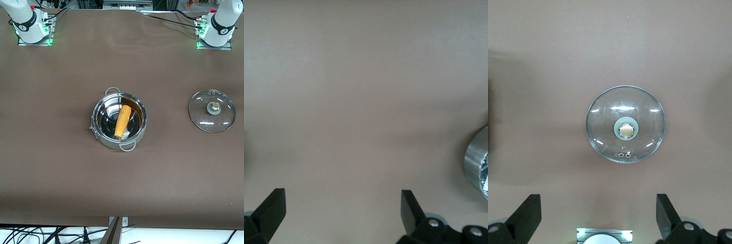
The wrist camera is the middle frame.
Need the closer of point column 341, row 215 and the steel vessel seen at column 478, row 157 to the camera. The steel vessel seen at column 478, row 157.
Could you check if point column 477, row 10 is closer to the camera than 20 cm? No.
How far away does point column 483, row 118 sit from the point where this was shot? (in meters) Approximately 0.545 m.
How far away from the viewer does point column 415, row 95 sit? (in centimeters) Approximately 52.5 cm.
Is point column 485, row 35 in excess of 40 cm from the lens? Yes.
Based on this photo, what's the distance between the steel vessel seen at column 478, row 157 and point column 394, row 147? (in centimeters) Approximately 21.0 cm.
